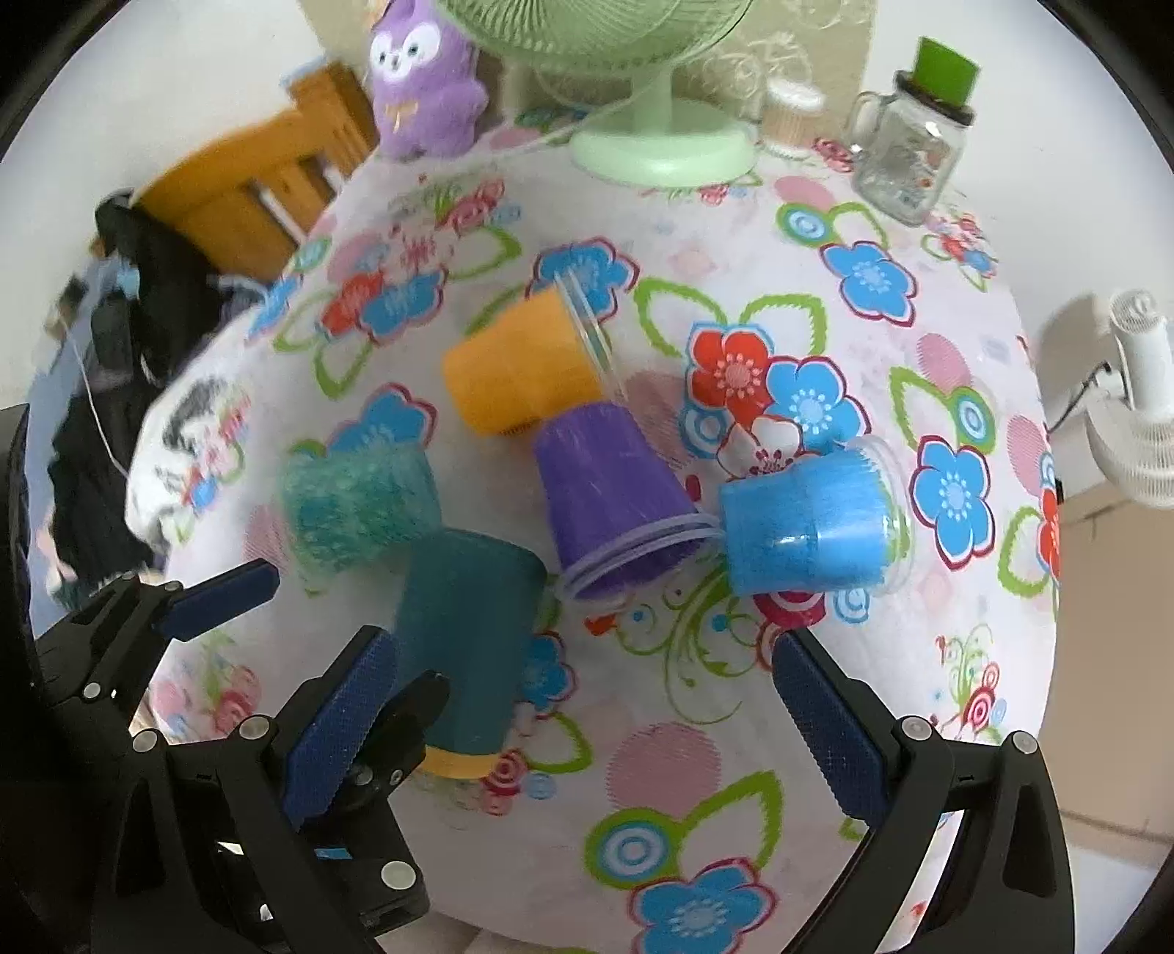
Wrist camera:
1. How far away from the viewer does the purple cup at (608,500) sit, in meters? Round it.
0.17
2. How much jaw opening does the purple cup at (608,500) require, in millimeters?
56
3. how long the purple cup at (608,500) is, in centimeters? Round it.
9
